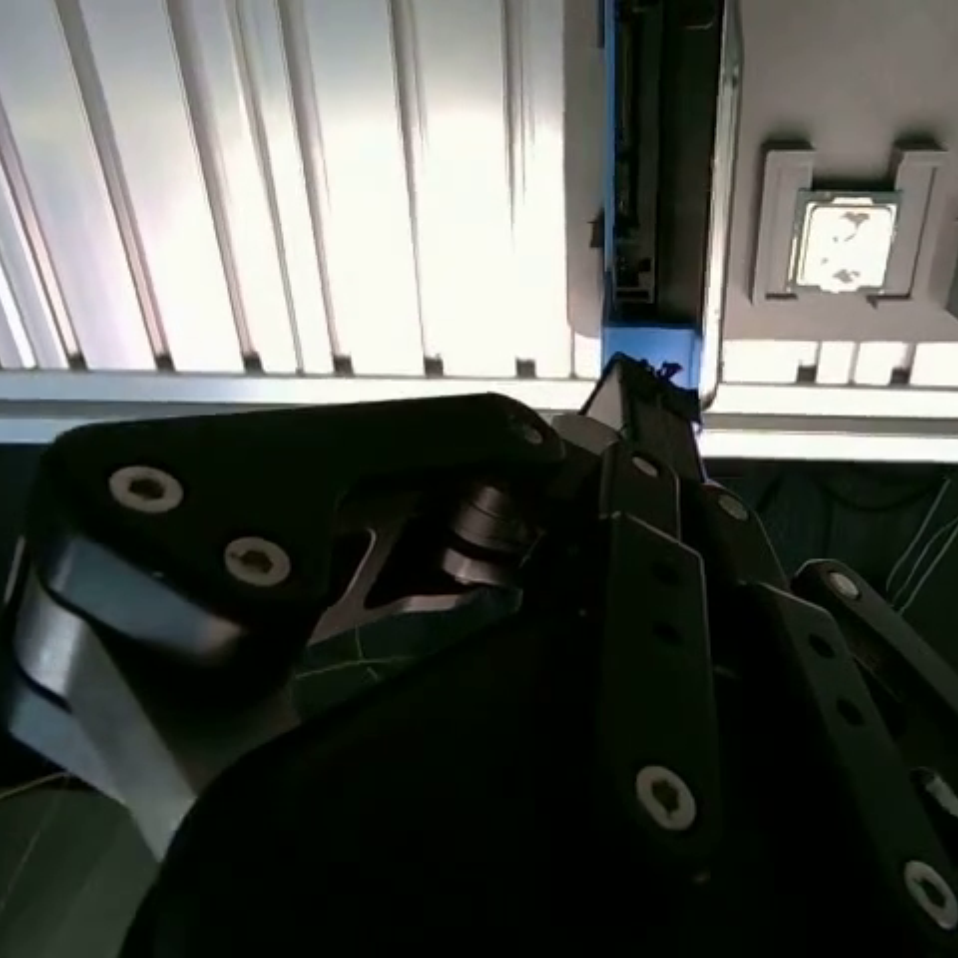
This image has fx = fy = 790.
the depth at the processor chip located at (x=847, y=230) in centimeters? 28.4
The processor chip located at (x=847, y=230) less wide than 1.4 centimeters? Reply YES or NO. NO
